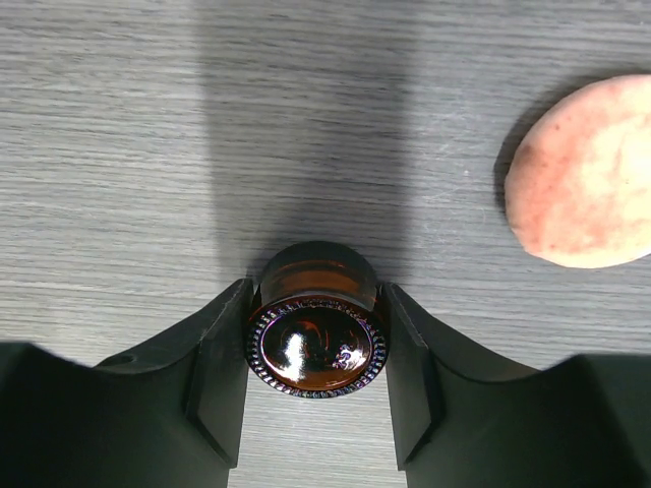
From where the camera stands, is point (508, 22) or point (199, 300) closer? Point (508, 22).
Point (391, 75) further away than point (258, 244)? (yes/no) No.
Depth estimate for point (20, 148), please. 129 mm.
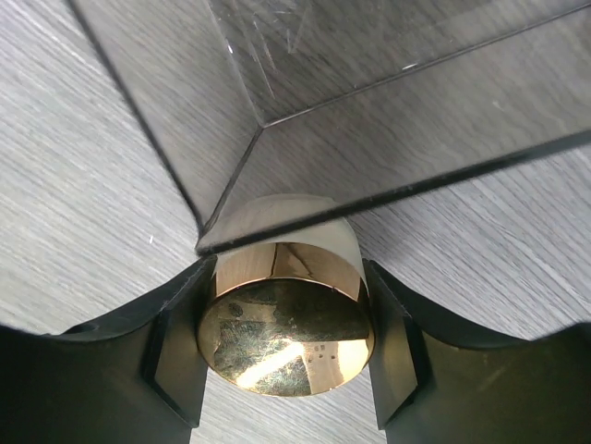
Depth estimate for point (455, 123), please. 122 mm.
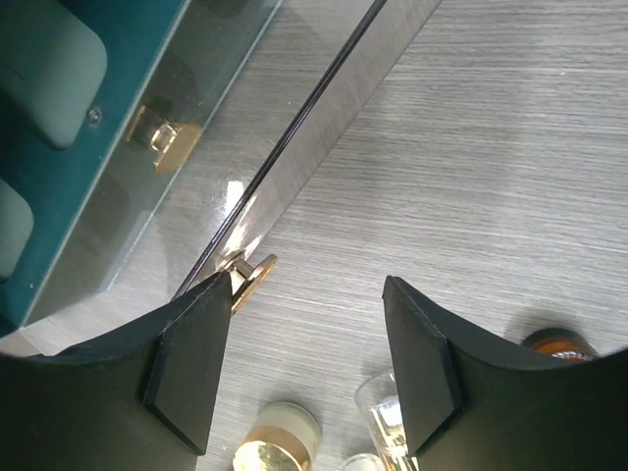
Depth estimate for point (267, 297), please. 295 mm.
